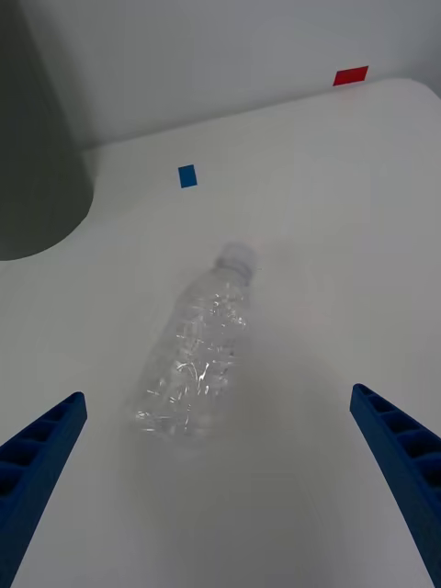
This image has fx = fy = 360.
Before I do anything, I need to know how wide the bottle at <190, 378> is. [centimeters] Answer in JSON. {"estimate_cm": 6.8}
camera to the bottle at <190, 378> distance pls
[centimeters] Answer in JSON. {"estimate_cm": 28.7}
